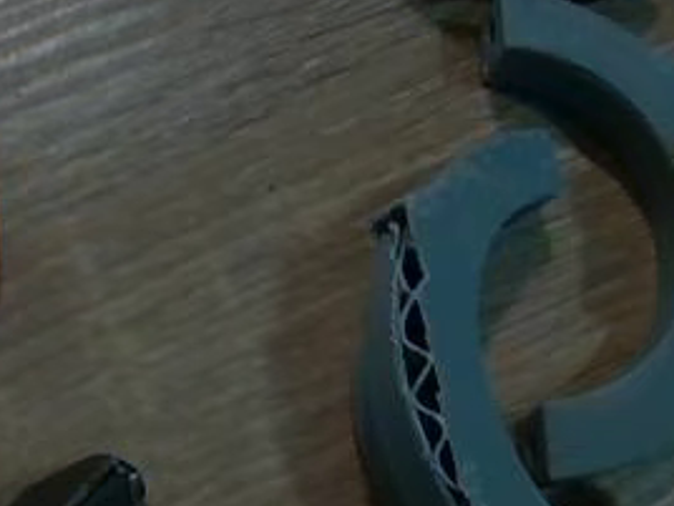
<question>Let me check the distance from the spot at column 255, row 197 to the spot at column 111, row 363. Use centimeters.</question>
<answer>Approximately 2.6 centimeters</answer>
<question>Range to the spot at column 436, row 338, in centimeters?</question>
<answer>Approximately 10.3 centimeters</answer>
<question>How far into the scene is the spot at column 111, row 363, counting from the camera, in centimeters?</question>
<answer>Approximately 11.4 centimeters</answer>
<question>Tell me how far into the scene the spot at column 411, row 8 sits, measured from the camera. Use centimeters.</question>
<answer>Approximately 13.8 centimeters</answer>
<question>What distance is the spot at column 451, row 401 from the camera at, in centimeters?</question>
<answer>Approximately 10.1 centimeters</answer>
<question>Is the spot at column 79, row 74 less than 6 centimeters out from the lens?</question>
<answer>No</answer>
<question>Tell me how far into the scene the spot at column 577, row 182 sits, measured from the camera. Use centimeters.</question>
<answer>Approximately 13.6 centimeters</answer>
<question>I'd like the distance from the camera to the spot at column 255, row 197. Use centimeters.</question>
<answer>Approximately 12.4 centimeters</answer>
